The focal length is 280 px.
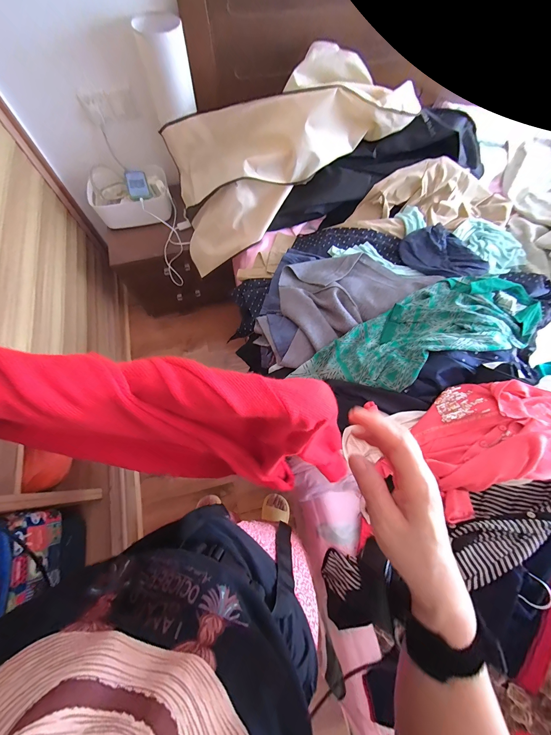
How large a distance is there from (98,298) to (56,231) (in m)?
0.280

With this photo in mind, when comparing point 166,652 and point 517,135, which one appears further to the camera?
point 517,135

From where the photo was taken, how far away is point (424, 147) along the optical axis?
968 mm

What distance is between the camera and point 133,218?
112.6 cm

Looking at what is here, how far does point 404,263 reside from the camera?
925 millimetres

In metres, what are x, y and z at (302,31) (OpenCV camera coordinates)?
(0.083, -1.039, 0.861)

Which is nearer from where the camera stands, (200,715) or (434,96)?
(200,715)

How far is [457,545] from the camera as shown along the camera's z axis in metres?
0.541

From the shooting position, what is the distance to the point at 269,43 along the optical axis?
0.860 metres

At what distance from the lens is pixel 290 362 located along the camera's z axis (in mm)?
773

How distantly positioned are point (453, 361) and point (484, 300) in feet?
0.726

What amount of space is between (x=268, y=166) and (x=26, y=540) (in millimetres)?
1302

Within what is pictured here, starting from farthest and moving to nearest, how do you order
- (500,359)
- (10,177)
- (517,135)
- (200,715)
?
(517,135)
(10,177)
(500,359)
(200,715)

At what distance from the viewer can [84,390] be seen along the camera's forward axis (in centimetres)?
13.8

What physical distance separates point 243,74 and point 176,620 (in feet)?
4.355

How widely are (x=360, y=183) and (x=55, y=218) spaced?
3.644ft

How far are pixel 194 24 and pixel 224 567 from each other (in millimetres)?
1323

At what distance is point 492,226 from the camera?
93.1 cm

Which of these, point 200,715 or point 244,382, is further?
point 200,715

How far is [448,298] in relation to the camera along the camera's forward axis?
754 millimetres

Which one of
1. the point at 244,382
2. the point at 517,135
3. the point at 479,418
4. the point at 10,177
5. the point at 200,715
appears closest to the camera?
the point at 244,382

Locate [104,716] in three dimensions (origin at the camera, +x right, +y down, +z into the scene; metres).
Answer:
(-0.101, 0.205, 0.163)

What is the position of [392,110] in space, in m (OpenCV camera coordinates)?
(0.350, -0.770, 0.833)
